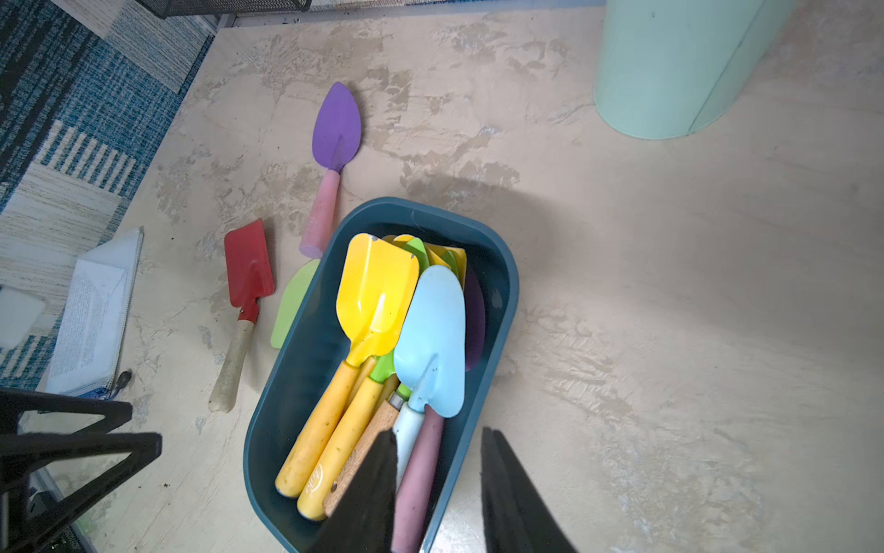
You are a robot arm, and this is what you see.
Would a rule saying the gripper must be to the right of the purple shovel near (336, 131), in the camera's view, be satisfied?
yes
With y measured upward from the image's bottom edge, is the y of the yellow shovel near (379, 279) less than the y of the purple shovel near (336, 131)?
yes
